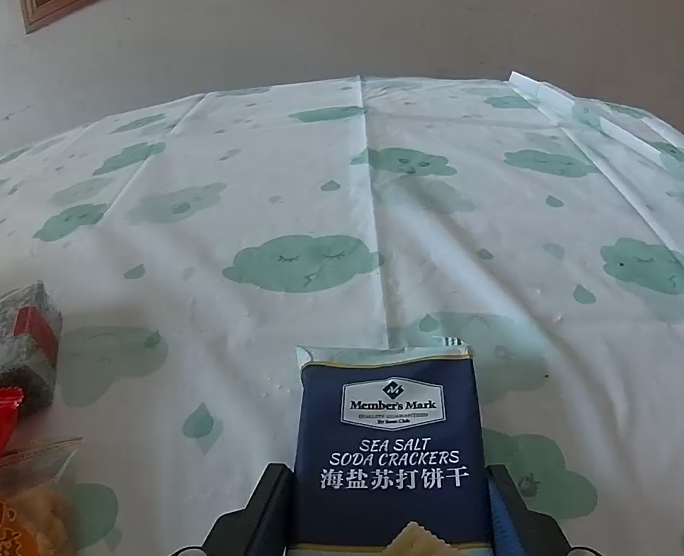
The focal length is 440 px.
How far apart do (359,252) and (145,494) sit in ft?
0.456

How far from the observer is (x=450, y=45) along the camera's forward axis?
0.975 metres

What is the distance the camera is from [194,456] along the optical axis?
131 millimetres

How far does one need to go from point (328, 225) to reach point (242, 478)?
138 millimetres

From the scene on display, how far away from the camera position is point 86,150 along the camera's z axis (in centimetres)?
39.8

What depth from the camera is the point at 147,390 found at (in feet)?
0.502

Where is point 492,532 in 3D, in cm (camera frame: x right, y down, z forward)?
(3.6, 6.0, 8.8)

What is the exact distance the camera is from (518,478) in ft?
0.380

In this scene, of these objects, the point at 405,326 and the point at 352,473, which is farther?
the point at 405,326

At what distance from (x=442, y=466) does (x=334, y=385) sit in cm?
4.1

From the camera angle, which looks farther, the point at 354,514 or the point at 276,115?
the point at 276,115

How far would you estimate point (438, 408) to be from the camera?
0.117m

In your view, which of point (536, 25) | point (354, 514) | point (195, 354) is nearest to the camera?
point (354, 514)

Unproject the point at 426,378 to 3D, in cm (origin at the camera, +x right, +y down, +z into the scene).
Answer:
(2.5, 2.9, 12.6)

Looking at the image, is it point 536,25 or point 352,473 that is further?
point 536,25

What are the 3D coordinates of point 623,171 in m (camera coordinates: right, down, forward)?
(0.212, -0.093, 0.282)

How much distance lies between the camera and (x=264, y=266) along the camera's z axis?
0.204 metres

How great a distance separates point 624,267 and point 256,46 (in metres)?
1.075

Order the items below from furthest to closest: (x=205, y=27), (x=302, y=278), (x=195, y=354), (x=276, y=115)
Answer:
(x=205, y=27) > (x=276, y=115) > (x=302, y=278) > (x=195, y=354)

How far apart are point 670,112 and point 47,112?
1869mm

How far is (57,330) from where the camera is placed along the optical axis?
0.593ft

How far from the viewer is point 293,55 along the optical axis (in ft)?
3.350

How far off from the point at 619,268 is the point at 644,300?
2.4cm
